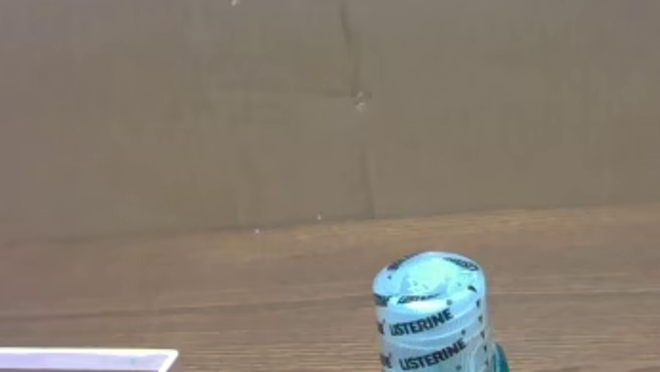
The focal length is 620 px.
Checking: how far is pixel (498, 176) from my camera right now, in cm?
59.8
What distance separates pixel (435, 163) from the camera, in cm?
60.6
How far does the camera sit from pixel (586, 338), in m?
0.400
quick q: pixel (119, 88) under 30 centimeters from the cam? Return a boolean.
False
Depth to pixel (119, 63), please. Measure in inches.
25.0
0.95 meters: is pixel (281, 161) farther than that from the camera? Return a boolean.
False
